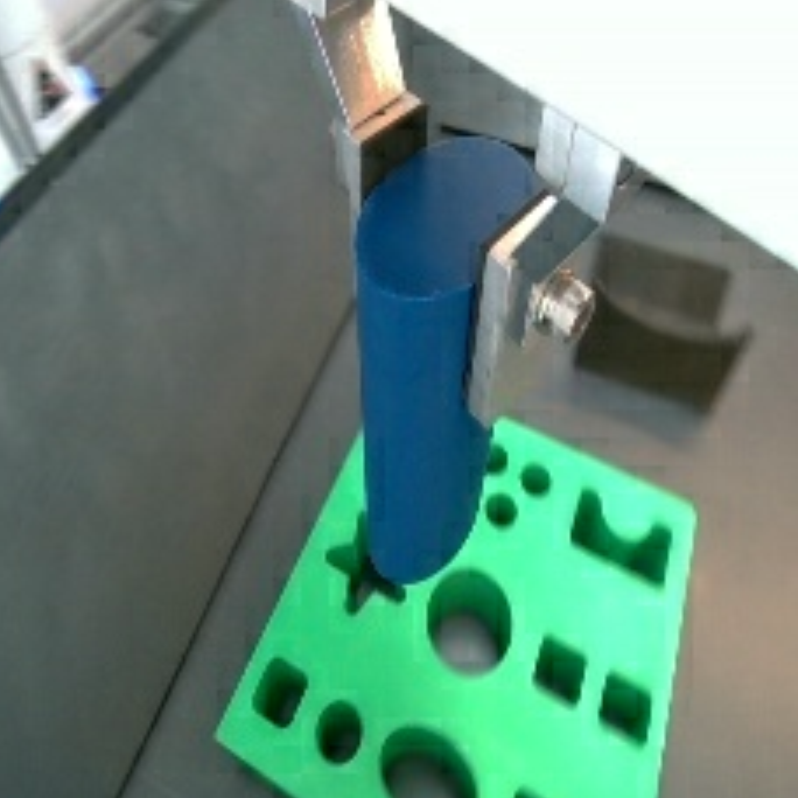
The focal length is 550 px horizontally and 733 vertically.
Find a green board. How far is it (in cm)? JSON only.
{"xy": [572, 568], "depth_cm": 35.0}
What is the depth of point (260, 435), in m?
0.439
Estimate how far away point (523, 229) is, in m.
0.109
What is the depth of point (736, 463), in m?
0.442
